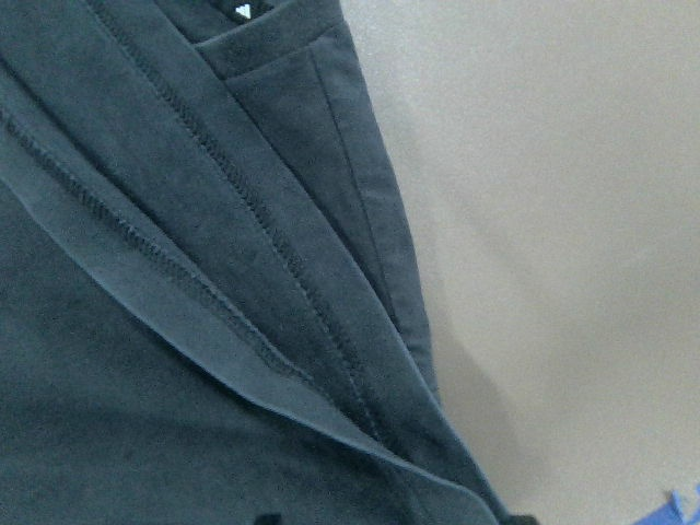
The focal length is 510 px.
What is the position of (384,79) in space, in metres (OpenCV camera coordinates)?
(0.012, -0.068, 0.190)

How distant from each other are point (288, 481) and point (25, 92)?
0.559ft

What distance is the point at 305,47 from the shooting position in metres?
0.18

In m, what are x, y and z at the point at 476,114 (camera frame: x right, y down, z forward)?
(0.046, -0.054, 0.186)

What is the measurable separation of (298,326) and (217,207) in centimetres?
5.1

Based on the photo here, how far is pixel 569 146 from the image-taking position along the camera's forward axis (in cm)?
18.3

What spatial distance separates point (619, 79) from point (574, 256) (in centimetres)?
6.8

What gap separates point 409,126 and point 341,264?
0.189 ft

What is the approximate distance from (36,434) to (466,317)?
0.488 ft

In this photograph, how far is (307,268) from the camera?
17.6 centimetres

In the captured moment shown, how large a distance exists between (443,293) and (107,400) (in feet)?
0.39

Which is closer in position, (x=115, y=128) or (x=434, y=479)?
(x=434, y=479)

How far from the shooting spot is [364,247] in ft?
0.58

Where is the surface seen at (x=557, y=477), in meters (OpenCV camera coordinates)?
(0.070, 0.074, 0.173)

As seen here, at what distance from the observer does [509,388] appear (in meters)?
0.18

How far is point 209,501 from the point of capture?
162 mm

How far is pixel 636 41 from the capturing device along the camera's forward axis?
185mm

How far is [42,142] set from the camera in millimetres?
181

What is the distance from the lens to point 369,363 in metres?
0.17
